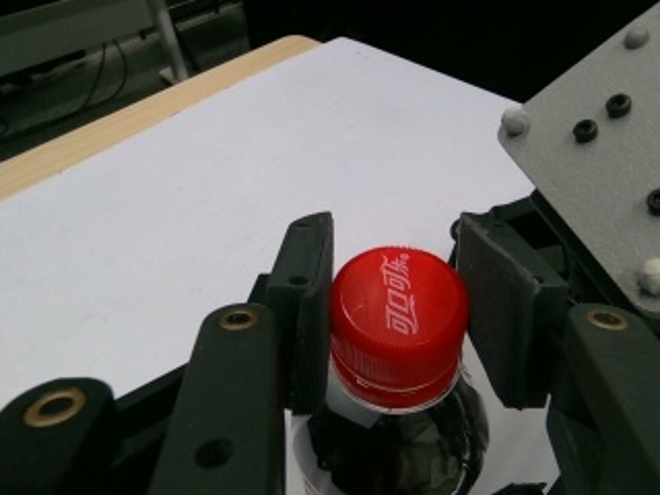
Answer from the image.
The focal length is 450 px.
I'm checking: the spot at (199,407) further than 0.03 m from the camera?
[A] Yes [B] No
[A]
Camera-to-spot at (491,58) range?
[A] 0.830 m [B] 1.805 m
[A]
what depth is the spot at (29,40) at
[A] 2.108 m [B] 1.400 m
[B]
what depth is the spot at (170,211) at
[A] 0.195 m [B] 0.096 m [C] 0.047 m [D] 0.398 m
[D]
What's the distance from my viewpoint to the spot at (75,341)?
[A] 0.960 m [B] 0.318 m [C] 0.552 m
[B]
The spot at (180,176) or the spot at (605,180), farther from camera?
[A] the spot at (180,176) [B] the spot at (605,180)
[A]
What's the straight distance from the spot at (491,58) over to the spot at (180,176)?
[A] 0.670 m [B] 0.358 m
[A]
